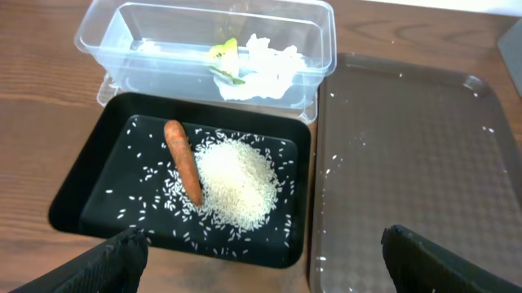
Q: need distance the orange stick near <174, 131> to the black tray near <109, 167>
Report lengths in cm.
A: about 9.6 cm
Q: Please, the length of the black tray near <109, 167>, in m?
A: about 0.274 m
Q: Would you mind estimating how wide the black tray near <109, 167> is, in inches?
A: about 7.2 in
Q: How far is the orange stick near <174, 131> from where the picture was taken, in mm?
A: about 343 mm
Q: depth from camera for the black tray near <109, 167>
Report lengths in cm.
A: about 34.0 cm
